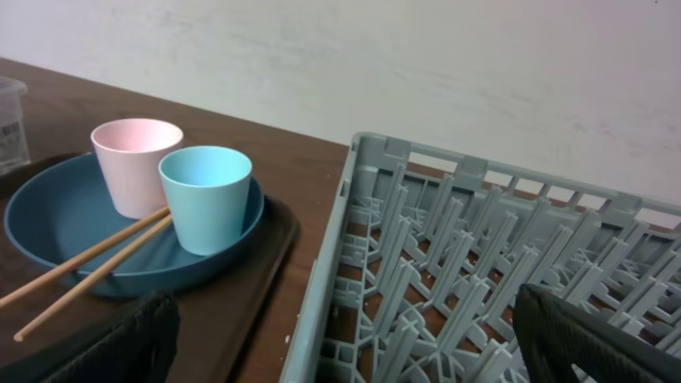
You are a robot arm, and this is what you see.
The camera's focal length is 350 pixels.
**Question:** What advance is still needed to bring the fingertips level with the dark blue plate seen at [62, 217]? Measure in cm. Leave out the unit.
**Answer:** 19.6

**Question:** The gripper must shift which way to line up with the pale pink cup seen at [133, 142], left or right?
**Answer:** left

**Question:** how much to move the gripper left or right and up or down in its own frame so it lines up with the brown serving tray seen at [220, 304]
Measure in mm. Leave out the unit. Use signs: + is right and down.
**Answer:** [-97, 132]

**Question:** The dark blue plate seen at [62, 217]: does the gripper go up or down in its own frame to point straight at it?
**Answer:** down

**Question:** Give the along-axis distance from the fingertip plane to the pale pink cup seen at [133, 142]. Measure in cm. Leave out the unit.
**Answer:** 25.3

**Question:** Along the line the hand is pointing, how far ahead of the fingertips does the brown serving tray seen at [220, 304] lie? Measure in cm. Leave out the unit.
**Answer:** 14.6

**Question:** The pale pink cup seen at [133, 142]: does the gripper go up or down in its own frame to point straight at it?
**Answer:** down

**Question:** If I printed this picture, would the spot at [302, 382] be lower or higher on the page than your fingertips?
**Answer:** lower

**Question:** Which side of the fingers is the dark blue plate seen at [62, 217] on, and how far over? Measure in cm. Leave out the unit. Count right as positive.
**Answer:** -24.9

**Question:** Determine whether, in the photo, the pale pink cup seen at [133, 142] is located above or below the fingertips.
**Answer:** above

